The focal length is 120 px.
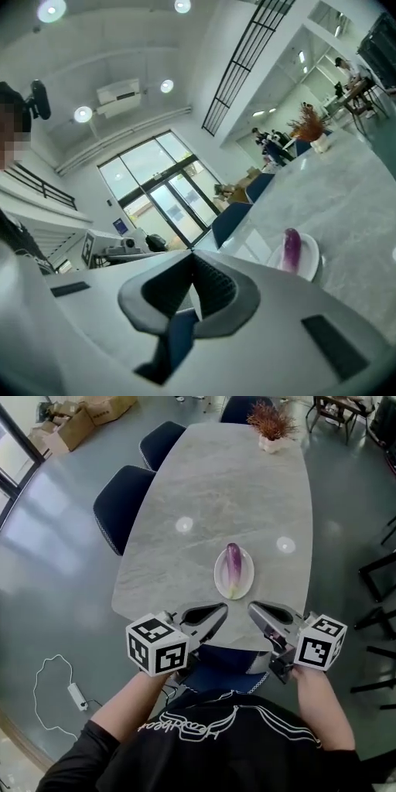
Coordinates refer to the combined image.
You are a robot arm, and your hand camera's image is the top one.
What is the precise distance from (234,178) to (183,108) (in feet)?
13.107

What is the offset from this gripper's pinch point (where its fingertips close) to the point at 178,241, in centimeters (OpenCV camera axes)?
(-63.7, 139.9, 360.1)

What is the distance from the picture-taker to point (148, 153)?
4276 mm

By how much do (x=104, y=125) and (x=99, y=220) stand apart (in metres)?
3.350

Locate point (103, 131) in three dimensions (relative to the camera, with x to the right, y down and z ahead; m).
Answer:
(-3.505, -2.446, 3.230)

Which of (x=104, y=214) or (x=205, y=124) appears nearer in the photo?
(x=104, y=214)

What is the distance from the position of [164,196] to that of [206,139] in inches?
128.99

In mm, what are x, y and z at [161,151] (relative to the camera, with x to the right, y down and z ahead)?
(-1469, -1886, 4467)

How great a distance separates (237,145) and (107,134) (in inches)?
226.35

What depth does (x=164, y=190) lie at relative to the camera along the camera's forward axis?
408.6 cm

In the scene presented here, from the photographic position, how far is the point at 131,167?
390.6 cm

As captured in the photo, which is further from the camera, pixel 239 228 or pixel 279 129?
pixel 279 129

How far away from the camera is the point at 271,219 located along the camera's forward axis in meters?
0.450

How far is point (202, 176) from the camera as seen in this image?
4.728 metres

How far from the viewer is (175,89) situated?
3845mm

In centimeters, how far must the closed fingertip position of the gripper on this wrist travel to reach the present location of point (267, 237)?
38.0

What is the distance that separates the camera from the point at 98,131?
305.7cm

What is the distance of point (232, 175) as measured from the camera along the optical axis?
4.816m

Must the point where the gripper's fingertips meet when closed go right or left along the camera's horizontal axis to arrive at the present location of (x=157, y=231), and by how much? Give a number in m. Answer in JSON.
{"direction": "left", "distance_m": 1.309}

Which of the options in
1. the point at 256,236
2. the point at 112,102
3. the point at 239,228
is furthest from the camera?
the point at 112,102

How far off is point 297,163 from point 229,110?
4199 mm

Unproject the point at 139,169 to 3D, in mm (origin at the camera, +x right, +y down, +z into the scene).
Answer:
(-2171, -1076, 3994)

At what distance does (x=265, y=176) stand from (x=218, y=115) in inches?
176.59

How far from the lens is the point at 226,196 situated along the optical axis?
12.904 ft

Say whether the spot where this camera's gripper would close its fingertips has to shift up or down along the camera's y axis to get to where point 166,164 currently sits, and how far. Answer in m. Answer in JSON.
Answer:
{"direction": "up", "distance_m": 1.367}

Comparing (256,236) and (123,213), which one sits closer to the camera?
(256,236)

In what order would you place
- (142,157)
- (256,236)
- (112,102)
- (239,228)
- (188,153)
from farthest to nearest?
(188,153) > (142,157) > (112,102) > (239,228) > (256,236)
